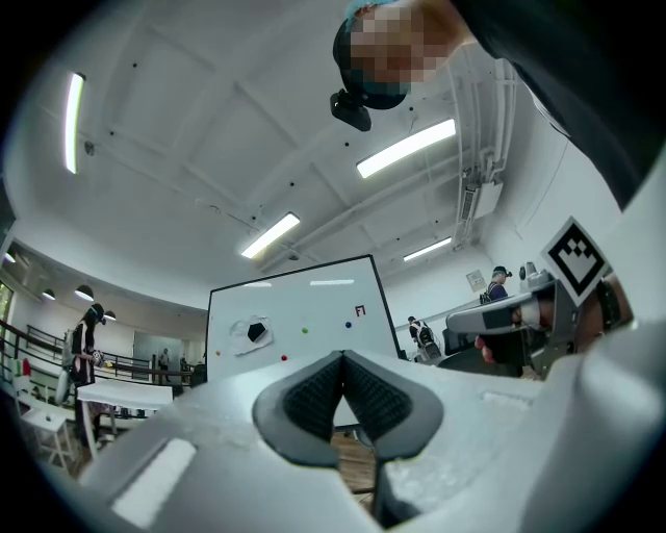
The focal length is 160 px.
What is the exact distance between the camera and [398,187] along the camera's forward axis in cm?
252.5

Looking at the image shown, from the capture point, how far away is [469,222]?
2976mm

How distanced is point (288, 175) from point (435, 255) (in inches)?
177.20

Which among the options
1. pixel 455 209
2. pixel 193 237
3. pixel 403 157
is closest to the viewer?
pixel 403 157

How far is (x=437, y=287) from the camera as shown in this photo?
4101 millimetres

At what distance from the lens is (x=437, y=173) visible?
227.5cm

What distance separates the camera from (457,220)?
9.303ft

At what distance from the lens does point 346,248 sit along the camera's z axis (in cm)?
393.6

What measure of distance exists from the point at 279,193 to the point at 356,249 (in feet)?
7.50

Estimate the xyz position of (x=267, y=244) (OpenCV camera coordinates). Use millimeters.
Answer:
(-1084, -395, 2338)

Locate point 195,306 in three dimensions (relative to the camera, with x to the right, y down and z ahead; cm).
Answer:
(-319.3, 84.4, 278.6)

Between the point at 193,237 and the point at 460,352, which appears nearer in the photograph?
the point at 460,352

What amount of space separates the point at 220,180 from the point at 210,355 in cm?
268.8

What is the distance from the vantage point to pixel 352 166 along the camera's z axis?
2.29 metres

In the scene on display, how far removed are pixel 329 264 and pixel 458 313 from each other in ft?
2.79

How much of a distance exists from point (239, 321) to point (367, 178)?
108.69 inches

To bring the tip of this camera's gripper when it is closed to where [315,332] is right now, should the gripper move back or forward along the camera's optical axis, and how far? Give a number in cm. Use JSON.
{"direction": "forward", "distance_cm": 69.0}

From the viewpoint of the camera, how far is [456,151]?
192.4 centimetres

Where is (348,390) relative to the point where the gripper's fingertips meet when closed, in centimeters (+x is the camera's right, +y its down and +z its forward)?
(0.0, 3.3, -1.5)

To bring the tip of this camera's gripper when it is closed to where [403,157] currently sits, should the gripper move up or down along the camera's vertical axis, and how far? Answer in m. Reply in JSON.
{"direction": "up", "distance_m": 1.280}

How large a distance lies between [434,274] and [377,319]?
4.41 meters

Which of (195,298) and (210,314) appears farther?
(195,298)

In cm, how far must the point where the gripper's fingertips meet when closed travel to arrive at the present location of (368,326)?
72.9

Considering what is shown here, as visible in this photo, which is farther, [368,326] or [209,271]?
[209,271]

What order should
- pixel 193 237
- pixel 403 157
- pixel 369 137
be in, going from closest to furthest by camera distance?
pixel 403 157 < pixel 369 137 < pixel 193 237

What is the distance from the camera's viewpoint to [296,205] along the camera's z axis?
284.2 centimetres

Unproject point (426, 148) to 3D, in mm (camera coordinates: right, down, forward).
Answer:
(1430, -1942, 1951)
